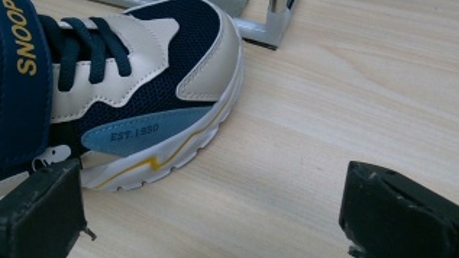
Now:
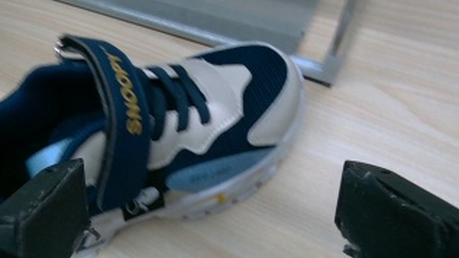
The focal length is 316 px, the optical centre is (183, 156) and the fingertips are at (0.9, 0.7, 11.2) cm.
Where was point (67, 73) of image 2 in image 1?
out of view
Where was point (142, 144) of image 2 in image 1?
[40, 87]
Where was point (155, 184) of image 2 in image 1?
[68, 142]
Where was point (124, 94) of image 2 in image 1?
[15, 32]
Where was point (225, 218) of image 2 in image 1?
[162, 187]
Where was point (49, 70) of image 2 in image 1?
out of view
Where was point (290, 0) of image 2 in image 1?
out of view
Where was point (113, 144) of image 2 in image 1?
out of view
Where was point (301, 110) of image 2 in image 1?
[240, 68]
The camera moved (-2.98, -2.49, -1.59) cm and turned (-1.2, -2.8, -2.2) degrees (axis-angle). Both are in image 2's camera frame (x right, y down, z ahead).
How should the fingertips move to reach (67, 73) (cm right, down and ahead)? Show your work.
Match in image 1: out of view, so can't triangulate
Estimated depth: about 14.3 cm
Right of the camera = (x - centre x) * depth / focal length = (67 - 183) * 14.3 / 316 = -5.2 cm
Down from the camera = (y - centre y) * depth / focal length = (73 - 156) * 14.3 / 316 = -3.8 cm
Offset = (right, down, depth) - fingertips = (-5.2, -3.8, 14.3) - (0.9, 0.7, 11.2) = (-6.1, -4.5, 3.1) cm
Between the fingers? no
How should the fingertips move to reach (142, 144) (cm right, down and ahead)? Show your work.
Match in image 1: (40, 87)
Lens distortion: small
With the camera's turn undone = (40, 87) rotated by (1.2, 2.8, 2.2) degrees = (60, 76)
Disparity in x = 60 - 142 = -82 px
Pixels from centre = 60 - 183 = -123 px
Depth = (focal length * move right - pixels from centre * move ahead) / disparity = (316 * (-2.98) - (-123) * (-1.59)) / (-82) = (-941.68 - 195.57) / (-82) = -1137.25 / (-82) = 13.9 cm
Right of the camera = (x - centre x) * depth / focal length = (142 - 183) * 13.9 / 316 = -1.8 cm
Down from the camera = (y - centre y) * depth / focal length = (144 - 156) * 13.9 / 316 = -0.5 cm
Offset = (right, down, depth) - fingertips = (-1.8, -0.5, 13.9) - (0.9, 0.7, 11.2) = (-2.7, -1.2, 2.7) cm
Between the fingers? no
